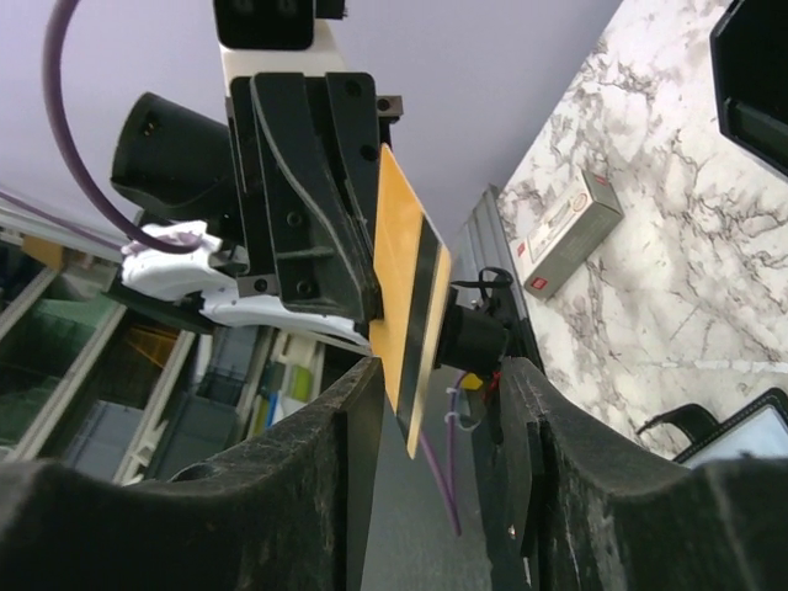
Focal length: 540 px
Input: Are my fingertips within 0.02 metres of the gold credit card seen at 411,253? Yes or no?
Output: no
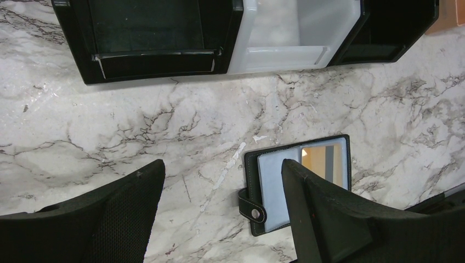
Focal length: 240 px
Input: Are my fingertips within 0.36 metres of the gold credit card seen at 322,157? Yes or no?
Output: yes
